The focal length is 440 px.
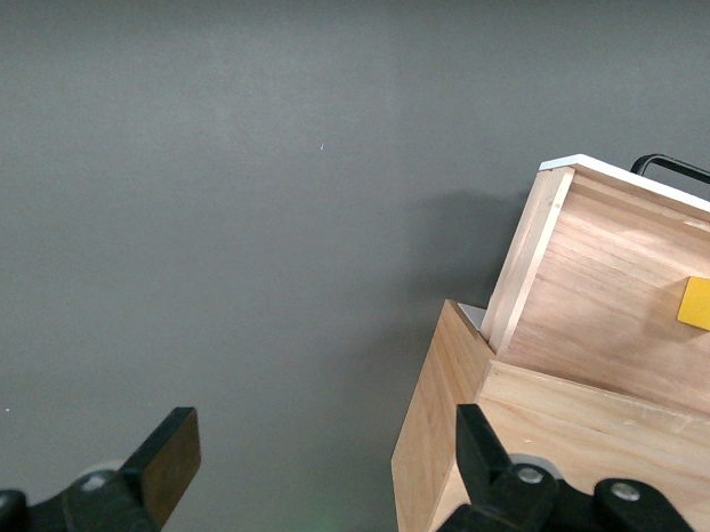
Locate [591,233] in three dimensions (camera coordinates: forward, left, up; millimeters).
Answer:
(447, -241, 33)

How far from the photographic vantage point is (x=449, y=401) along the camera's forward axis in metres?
0.461

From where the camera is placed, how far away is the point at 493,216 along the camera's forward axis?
0.567 metres

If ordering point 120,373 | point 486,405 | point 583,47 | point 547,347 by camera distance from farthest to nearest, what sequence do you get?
1. point 120,373
2. point 583,47
3. point 547,347
4. point 486,405

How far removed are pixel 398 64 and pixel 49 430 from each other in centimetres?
70.0

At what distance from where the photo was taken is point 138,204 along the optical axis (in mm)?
568

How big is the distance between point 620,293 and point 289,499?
0.533 metres

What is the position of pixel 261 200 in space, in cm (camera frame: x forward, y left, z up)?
(56.5, 11.9, 8.4)

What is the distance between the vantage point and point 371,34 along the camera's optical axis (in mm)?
523

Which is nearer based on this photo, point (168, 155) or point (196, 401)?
point (168, 155)

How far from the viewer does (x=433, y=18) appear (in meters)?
0.519

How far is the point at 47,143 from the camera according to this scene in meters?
0.553

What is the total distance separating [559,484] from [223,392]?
1.908 ft

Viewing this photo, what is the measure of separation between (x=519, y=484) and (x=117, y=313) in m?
0.615

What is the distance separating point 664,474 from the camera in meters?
0.400

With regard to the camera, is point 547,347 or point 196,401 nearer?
point 547,347

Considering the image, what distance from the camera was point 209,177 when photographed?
0.560m

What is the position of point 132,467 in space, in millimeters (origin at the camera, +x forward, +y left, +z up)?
(115, 58, -53)

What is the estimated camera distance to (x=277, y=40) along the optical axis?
0.525 meters

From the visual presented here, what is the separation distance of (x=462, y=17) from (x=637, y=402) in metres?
0.452

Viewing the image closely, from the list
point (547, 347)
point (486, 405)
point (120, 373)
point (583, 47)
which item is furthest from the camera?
point (120, 373)

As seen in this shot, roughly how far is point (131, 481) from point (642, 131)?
2.088 ft

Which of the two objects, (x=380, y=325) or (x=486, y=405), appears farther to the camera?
(x=380, y=325)
